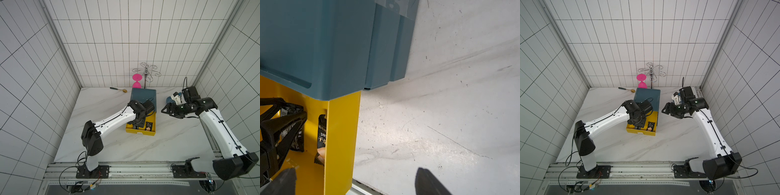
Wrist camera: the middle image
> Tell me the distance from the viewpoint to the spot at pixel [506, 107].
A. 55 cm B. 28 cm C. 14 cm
B
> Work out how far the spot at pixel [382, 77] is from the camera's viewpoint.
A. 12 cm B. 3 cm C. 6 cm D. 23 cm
D
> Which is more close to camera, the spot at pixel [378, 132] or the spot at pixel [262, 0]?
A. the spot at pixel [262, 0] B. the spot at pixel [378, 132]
A
